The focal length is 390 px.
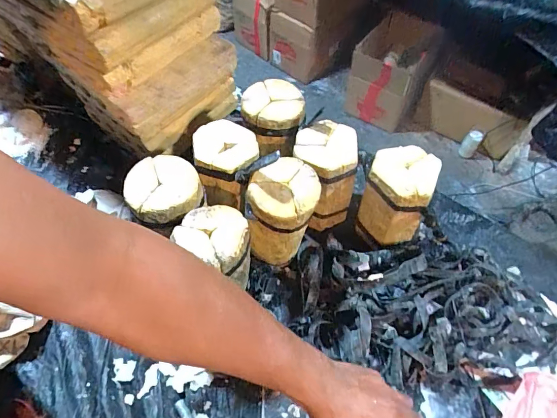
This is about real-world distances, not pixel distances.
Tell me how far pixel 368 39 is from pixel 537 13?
0.72 meters

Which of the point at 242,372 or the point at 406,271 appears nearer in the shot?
the point at 242,372

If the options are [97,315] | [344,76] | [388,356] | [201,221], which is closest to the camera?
[97,315]

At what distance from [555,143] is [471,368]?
111.4 centimetres

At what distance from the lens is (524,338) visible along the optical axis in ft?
1.64

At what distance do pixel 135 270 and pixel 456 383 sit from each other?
1.411 feet

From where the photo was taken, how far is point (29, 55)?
70.9 cm

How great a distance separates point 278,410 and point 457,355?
9.04 inches

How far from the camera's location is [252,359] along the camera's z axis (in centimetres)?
35.1

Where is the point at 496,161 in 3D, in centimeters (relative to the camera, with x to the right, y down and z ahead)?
(94.0, -20.4, 166.9)

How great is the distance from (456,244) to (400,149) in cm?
20.3

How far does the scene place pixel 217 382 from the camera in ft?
1.60

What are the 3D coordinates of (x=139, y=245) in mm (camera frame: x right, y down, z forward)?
(-102, 27, 286)

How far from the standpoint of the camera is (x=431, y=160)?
50.3 cm

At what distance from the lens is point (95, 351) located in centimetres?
51.1

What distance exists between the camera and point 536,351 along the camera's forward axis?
0.49 meters

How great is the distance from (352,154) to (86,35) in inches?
13.75

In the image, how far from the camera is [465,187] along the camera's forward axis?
157.8 centimetres

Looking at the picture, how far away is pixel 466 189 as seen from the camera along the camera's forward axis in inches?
61.47

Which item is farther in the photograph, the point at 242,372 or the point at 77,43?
the point at 77,43

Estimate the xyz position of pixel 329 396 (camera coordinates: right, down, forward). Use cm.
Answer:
(5.2, 19.1, 39.5)

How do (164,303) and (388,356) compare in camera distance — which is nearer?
(164,303)

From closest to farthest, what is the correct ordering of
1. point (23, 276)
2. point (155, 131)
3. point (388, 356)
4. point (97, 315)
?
1. point (23, 276)
2. point (97, 315)
3. point (388, 356)
4. point (155, 131)
